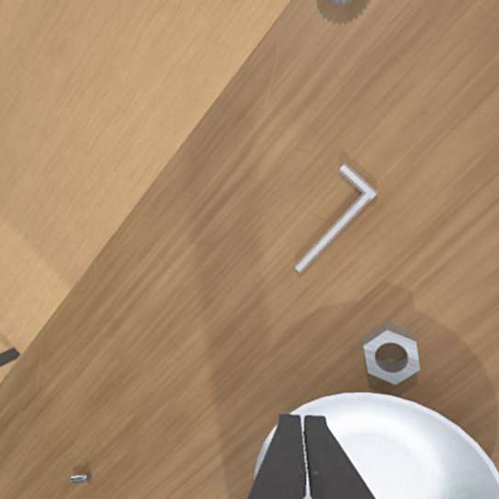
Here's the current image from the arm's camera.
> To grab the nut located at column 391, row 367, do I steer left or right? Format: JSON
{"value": "right"}
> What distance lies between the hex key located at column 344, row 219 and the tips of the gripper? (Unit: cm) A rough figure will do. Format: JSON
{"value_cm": 14}
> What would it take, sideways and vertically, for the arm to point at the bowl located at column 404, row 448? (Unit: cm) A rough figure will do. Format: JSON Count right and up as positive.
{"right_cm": 8, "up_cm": -9}
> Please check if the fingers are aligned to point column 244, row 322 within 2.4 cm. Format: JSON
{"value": false}
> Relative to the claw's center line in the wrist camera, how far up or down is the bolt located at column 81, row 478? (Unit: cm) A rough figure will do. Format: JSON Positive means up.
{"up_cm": -16}
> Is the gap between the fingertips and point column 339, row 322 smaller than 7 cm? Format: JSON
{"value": false}
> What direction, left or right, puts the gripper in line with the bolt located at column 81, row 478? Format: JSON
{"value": "left"}
